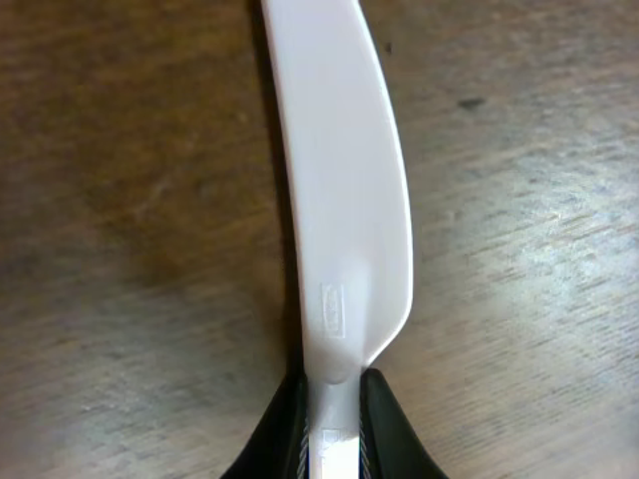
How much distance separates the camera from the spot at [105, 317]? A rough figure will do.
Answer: Around 8cm
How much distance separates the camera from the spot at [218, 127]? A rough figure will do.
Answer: Around 7cm
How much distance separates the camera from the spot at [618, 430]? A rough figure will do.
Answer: Around 13cm
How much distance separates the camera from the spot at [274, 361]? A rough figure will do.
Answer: Around 9cm
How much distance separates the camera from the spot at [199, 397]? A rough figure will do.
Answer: Around 9cm
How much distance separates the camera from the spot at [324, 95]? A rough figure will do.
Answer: Around 7cm
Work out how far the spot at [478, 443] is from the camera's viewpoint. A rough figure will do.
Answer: Around 12cm
